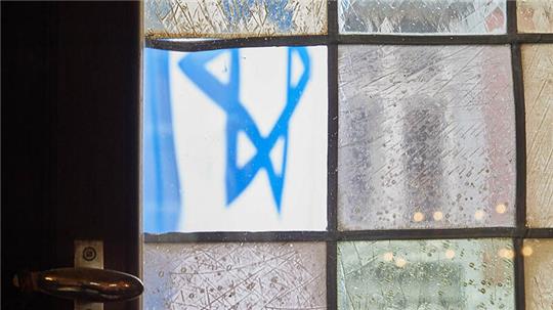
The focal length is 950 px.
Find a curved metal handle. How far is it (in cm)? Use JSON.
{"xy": [82, 283], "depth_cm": 83.3}
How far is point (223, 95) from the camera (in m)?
1.227
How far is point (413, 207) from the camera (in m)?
1.236
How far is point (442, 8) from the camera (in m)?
1.244
